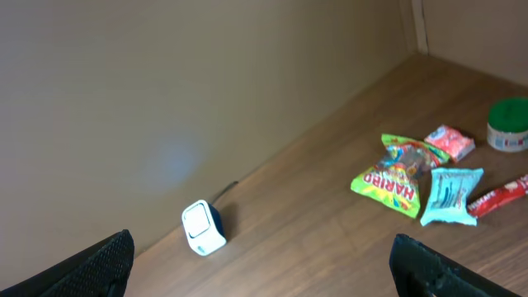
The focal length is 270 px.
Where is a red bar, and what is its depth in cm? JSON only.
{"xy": [499, 196], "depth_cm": 45.4}
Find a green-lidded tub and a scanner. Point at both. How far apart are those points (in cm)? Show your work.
Green-lidded tub: at (507, 124), depth ≈ 48.5 cm
Scanner: at (203, 228), depth ≈ 70.6 cm
Gap in the image plane ≈ 65.7 cm
Depth gap = 70.6 - 48.5 = 22.1 cm
Straight-line distance = sqrt(gap in the image plane^2 + depth gap^2) = sqrt(65.7^2 + 22.1^2) = 69.3 cm
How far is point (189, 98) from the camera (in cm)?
63.7
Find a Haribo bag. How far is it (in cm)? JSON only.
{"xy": [394, 178], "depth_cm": 54.0}
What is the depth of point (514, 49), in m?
0.542
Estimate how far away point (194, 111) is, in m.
0.660
